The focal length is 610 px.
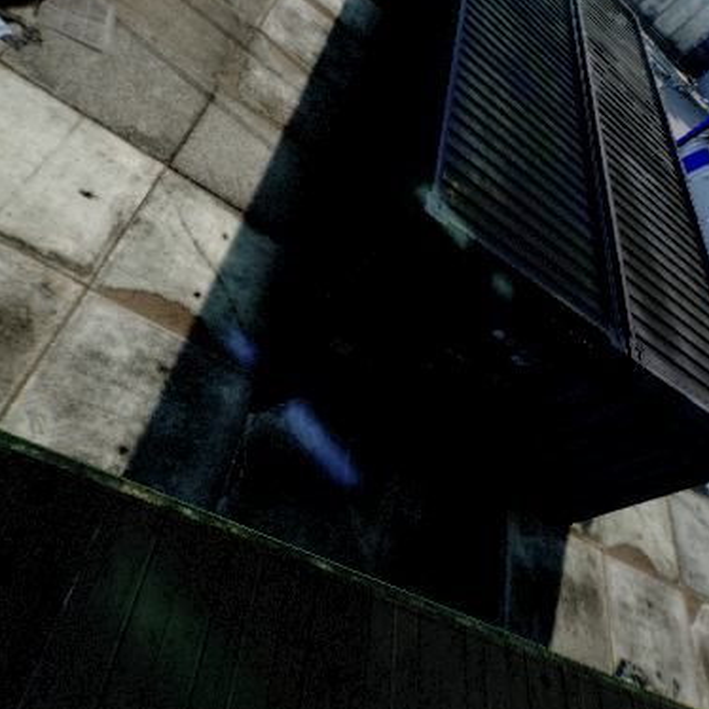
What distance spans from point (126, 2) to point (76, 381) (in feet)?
18.9

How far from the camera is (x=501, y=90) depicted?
725 cm

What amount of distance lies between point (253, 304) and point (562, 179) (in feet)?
13.3

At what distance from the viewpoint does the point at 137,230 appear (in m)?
6.88

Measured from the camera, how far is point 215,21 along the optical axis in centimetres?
930

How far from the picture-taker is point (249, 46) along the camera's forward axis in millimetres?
9531

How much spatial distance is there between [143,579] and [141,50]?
8079mm

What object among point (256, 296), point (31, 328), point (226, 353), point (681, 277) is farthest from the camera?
point (681, 277)

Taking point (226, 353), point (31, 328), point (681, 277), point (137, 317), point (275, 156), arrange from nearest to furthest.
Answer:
point (31, 328), point (137, 317), point (226, 353), point (681, 277), point (275, 156)

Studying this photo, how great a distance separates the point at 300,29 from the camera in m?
10.6

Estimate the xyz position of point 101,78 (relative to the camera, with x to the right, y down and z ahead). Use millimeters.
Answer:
(-3131, -3450, 7517)

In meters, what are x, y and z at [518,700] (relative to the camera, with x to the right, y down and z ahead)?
(0.71, 1.47, 2.67)

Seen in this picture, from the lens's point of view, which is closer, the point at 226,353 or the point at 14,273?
the point at 14,273

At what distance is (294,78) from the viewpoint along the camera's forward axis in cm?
986

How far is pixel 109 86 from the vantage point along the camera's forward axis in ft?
24.7

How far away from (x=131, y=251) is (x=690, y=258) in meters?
7.68

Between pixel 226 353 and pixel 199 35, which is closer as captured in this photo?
pixel 226 353

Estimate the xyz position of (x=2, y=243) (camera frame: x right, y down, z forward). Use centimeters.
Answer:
(-335, -109, 597)

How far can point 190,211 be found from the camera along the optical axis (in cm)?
743

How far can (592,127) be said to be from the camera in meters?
8.54

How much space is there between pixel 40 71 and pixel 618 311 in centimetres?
711

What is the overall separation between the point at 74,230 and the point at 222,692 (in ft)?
18.5

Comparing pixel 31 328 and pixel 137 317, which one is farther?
pixel 137 317
